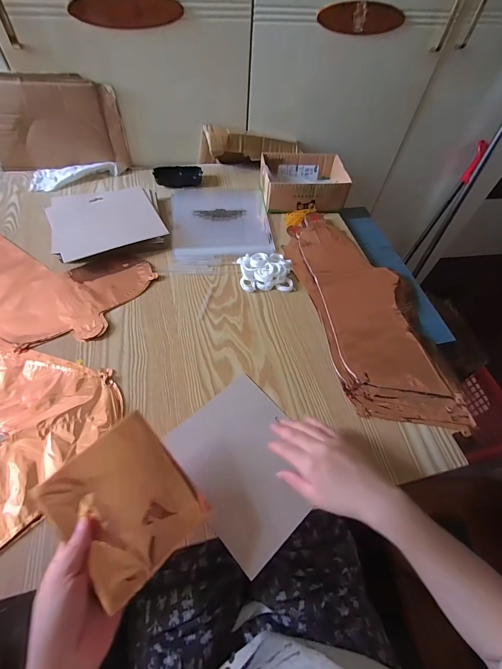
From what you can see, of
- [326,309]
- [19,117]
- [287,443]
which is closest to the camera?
[287,443]

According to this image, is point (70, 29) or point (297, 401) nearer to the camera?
point (297, 401)

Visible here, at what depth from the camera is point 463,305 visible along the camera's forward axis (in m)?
1.527

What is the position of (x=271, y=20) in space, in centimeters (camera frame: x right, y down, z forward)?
(4.1, -63.6, 63.4)

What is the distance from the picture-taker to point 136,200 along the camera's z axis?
2.145 feet

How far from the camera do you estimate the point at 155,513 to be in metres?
0.326

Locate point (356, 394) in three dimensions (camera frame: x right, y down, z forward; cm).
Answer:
(16.2, 9.1, 47.8)

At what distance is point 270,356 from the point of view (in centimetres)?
50.5

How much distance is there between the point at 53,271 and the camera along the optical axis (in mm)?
579

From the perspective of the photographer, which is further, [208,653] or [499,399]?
[499,399]

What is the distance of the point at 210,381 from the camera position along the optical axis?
1.560 feet

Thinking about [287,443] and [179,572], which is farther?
[179,572]

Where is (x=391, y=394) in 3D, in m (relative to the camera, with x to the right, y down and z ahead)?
(0.218, 0.092, 0.483)

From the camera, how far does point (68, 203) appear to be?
63.8 centimetres

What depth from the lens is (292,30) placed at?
65.1 centimetres

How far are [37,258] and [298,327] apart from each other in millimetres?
508

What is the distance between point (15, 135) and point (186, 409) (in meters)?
0.711

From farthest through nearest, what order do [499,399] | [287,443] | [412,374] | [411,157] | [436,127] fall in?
1. [411,157]
2. [436,127]
3. [499,399]
4. [412,374]
5. [287,443]

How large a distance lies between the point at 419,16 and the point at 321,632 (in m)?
1.163

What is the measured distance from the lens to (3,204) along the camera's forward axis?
66.9cm

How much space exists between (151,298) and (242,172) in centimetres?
47.4

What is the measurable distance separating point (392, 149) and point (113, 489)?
1.076 m

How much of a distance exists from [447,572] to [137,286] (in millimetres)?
576
